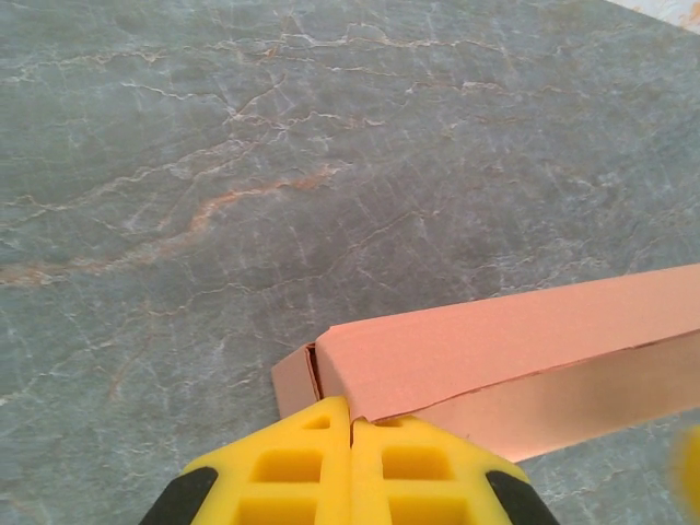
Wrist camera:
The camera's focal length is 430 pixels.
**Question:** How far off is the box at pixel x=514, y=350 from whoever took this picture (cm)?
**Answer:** 10.6 cm

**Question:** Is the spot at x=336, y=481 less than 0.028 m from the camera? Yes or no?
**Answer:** No

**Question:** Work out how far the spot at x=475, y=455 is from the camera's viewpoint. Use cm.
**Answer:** 6.7 cm

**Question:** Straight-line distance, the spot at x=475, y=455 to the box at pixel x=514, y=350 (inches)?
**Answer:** 1.8 in

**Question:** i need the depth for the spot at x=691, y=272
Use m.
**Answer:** 0.160 m

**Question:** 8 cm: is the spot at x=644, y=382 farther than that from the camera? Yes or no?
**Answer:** Yes

